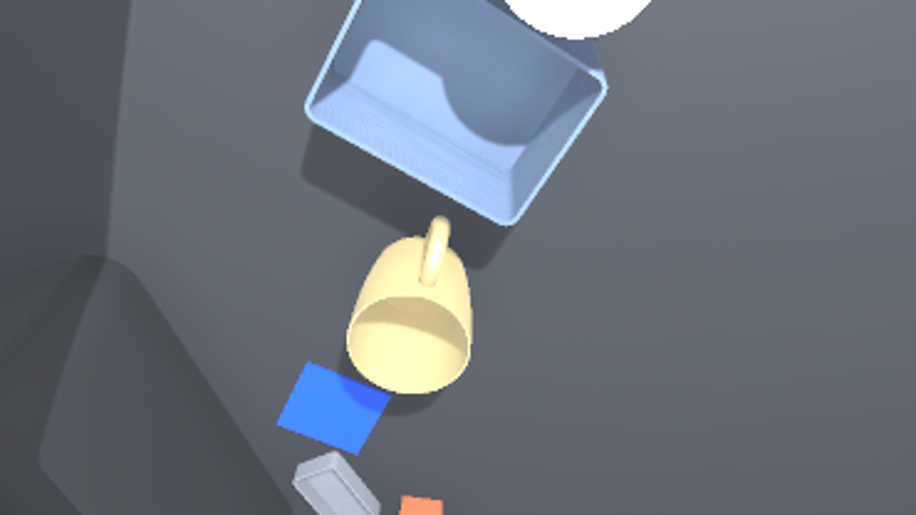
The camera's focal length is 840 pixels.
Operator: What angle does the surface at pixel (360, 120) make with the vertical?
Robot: Approximately 0 deg.
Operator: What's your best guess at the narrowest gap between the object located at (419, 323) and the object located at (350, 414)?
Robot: Approximately 6.8 cm.
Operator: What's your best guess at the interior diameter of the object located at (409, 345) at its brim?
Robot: Approximately 6.8 cm.
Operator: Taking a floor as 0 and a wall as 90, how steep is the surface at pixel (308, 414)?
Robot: Approximately 0 deg.
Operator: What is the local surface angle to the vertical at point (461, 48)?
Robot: Approximately 90 deg.
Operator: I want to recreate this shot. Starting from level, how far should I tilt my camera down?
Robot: Approximately 60 deg.
